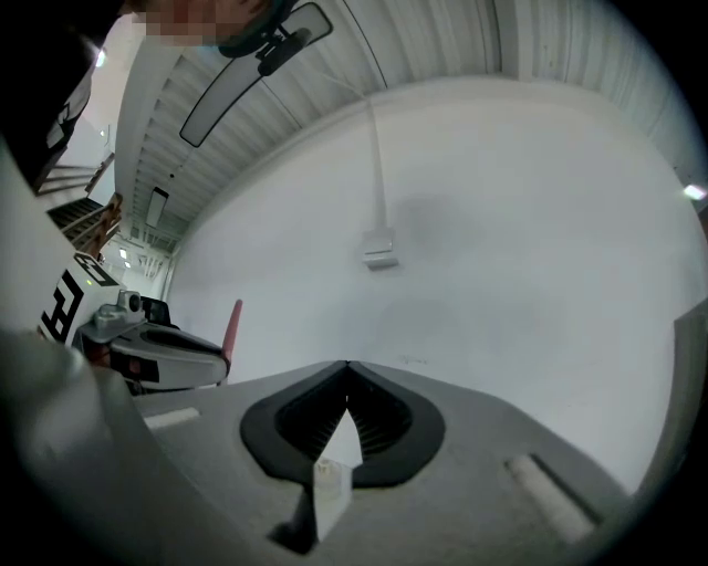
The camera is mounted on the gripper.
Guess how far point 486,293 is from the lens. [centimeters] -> 28cm
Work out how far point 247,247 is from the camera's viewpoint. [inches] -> 30in
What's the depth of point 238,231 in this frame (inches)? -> 34in
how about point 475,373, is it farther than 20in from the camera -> no
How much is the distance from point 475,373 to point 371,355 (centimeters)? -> 22cm
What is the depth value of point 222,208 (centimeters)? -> 123cm
